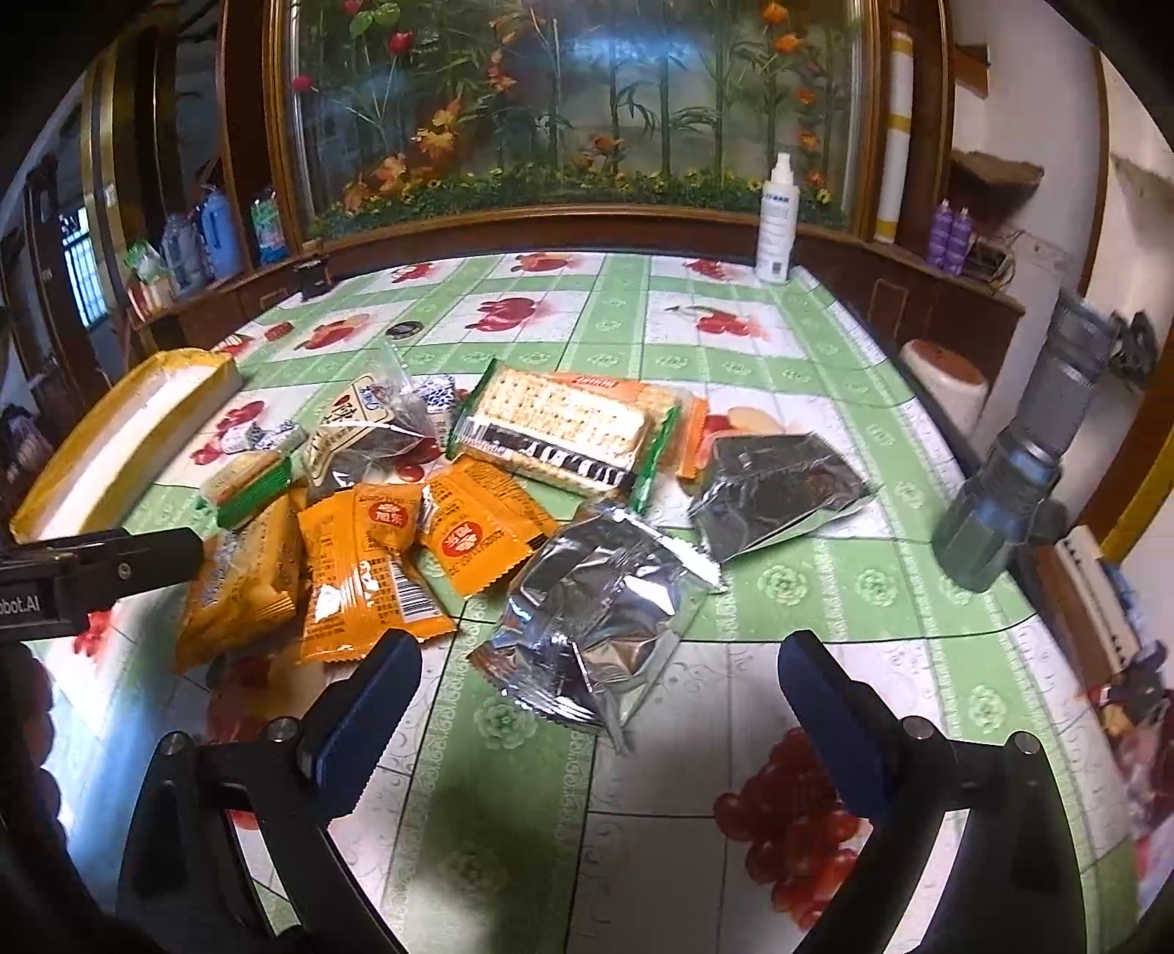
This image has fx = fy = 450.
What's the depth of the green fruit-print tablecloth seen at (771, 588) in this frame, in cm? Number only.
18.2

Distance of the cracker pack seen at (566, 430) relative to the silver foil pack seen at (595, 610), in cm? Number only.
9.5

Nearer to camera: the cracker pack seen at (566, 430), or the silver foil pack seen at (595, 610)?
silver foil pack

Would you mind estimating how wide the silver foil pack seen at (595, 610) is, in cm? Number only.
6.1

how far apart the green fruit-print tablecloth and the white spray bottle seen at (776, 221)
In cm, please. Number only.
47.0

